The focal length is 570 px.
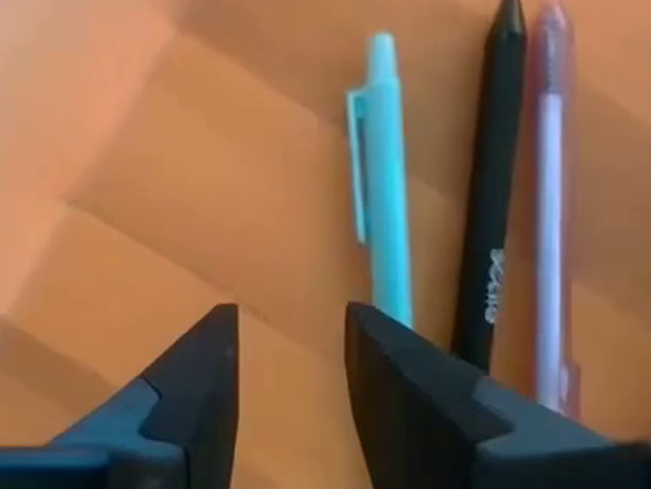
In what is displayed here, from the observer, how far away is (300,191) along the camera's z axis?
0.149 m

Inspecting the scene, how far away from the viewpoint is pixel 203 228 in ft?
0.478

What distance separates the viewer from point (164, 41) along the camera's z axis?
141 mm

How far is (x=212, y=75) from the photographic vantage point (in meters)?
0.143

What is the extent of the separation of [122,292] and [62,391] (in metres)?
0.031

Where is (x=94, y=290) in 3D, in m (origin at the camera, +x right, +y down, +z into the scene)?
(-0.060, 0.012, 0.142)

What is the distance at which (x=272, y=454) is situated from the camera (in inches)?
6.02

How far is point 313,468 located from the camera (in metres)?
0.155

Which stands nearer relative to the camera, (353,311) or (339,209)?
(353,311)

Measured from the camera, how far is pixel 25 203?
138mm

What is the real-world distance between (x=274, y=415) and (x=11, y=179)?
0.302 ft

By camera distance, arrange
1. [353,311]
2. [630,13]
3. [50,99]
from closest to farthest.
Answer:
[353,311]
[50,99]
[630,13]

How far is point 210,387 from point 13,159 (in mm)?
101

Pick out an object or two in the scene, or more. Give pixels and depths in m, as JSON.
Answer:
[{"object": "teal pen", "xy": [387, 175], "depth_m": 0.146}, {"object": "black pen", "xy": [491, 175], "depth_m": 0.149}, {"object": "pink pen", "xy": [551, 175], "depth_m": 0.152}]

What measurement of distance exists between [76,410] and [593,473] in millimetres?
132

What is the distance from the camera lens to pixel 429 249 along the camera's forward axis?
15.5 cm

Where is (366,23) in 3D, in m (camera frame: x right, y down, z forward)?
(0.010, -0.057, 0.148)
